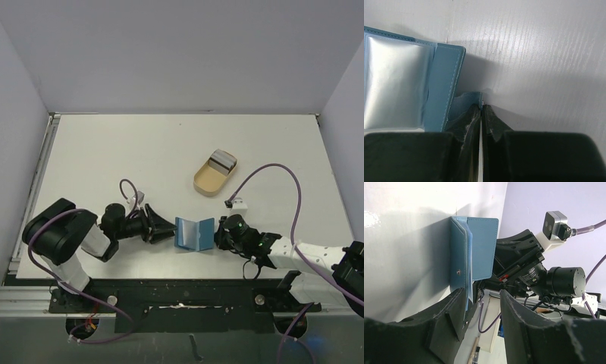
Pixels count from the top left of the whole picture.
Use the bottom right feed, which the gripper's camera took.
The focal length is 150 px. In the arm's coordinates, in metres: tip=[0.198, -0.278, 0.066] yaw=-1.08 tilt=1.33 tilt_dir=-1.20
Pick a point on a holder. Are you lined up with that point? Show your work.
Holder: pixel (477, 246)
Going straight down, the gripper lands at: (425, 277)
Error right in the image ≈ 0.078 m
Error up in the image ≈ -0.024 m, after correcting for the viewing angle (in raw pixels, the point is above the landing spot)
Image right, in the arm's axes = (cos(yaw), sin(yaw)) = (cos(-1.08), sin(-1.08)) = (0.471, -0.882)
Image up, in the arm's axes = (-sin(yaw), cos(yaw)) = (0.882, 0.471)
Move = error right × image right + error up × image up = 0.078 × (0.471, -0.882) + (-0.024) × (0.882, 0.471) = (0.016, -0.080) m
New position = tip + move = (0.198, -0.278) + (0.016, -0.080) = (0.214, -0.358) m
Length of the move = √(0.016² + (-0.080)²) = 0.082 m
Lined up (within 0.02 m)? 0.082 ≥ 0.02, so no
